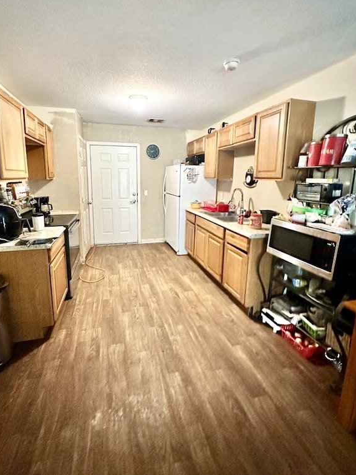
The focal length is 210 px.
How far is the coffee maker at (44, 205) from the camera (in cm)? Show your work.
Edge pixels: (44, 196), (45, 217)
Real span: about 28.7 cm
Span in pixels = sqrt((45 - 44)^2 + (217 - 196)^2) = 21 px
Distance from the camera = focal length * real span / span in pixels = 210 * 28.7 / 21 = 287.0 cm
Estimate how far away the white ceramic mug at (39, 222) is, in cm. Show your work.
Edge pixels: (38, 213), (38, 231)
Real span: about 19.2 cm
Span in pixels = 231 - 213 = 18 px
Distance from the camera = focal length * real span / span in pixels = 210 * 19.2 / 18 = 224.0 cm
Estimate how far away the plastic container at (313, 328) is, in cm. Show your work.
Edge pixels: (299, 319), (325, 336)
Real span: about 25.9 cm
Span in pixels = sqrt((325 - 299)^2 + (336 - 319)^2) = 31 px
Distance from the camera = focal length * real span / span in pixels = 210 * 25.9 / 31 = 175.5 cm
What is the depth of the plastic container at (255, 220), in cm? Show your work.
Edge pixels: (256, 212), (256, 229)
Real span: about 18.3 cm
Span in pixels = 229 - 212 = 17 px
Distance from the camera = focal length * real span / span in pixels = 210 * 18.3 / 17 = 226.1 cm
